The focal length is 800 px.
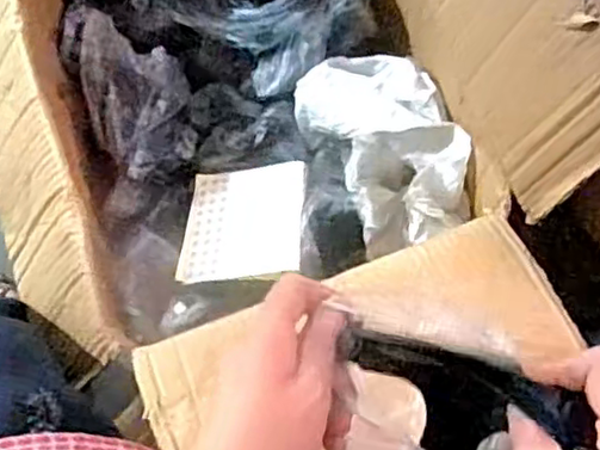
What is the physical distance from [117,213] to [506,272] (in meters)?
0.403

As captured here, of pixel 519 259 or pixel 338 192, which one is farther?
pixel 338 192

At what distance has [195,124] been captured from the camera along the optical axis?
0.861 meters

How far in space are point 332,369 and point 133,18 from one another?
570 millimetres

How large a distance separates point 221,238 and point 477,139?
0.258 metres

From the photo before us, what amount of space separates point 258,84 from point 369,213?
21.9cm

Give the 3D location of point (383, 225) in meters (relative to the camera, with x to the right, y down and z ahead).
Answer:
(0.080, 0.000, 0.759)

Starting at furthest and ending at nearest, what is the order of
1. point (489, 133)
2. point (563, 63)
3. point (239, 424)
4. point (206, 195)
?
point (206, 195) → point (489, 133) → point (563, 63) → point (239, 424)

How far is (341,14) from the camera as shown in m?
0.847

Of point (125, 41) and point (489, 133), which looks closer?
point (489, 133)

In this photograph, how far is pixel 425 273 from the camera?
2.142 ft

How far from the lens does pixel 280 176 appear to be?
791mm

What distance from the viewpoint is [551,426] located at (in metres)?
0.406

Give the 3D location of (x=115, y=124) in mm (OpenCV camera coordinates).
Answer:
(-195, -106, 845)

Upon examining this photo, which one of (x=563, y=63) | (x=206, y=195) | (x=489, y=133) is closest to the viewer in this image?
(x=563, y=63)

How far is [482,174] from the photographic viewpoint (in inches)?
29.09

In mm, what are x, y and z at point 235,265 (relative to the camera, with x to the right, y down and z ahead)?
(-60, 38, 741)

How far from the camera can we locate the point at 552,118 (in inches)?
24.30

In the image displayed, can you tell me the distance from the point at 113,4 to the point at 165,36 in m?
0.063

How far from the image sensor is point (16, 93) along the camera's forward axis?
74.4 centimetres

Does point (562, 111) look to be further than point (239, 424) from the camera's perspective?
Yes

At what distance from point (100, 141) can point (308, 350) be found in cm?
50.5

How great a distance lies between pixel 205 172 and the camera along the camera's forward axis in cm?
83.0
